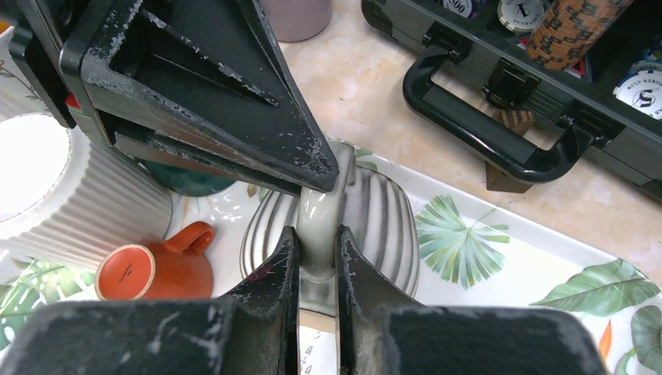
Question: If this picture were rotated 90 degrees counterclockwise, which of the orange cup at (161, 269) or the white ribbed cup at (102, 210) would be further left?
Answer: The white ribbed cup.

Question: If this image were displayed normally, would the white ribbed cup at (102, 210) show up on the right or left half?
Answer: Left.

